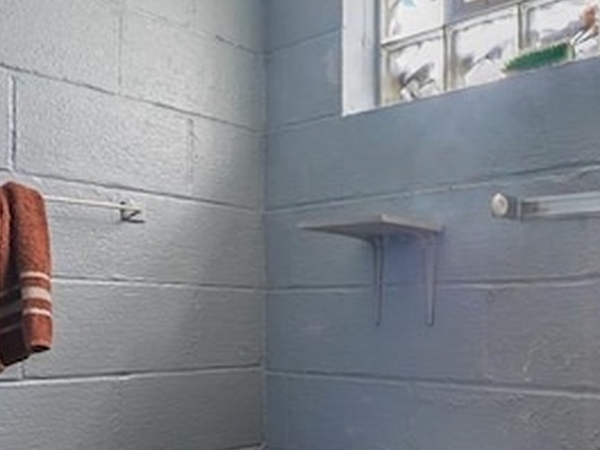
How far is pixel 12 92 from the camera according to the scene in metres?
1.70

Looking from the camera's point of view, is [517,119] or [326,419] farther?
[326,419]

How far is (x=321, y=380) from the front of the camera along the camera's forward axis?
74.5 inches

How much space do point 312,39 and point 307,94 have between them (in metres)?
0.14

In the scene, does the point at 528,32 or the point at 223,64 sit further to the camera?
the point at 223,64

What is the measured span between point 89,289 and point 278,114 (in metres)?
0.70

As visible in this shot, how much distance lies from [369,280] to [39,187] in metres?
0.76

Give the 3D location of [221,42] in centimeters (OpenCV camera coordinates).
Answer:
(-19, -47, 207)

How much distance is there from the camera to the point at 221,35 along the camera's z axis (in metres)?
2.07

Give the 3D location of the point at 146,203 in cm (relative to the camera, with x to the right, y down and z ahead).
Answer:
(-36, -4, 187)

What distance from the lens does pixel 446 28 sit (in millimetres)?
1891

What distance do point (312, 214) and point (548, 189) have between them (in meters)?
0.68

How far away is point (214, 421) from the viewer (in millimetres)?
1931

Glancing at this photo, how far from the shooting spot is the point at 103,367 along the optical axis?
1757mm

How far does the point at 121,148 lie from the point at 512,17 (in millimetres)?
974

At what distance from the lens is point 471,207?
1.62m

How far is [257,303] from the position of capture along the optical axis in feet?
6.76

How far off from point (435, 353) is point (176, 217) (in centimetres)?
74

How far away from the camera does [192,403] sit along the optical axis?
1895mm

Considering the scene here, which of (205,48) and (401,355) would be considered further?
(205,48)

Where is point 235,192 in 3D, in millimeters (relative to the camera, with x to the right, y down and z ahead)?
(-163, -80, 2050)
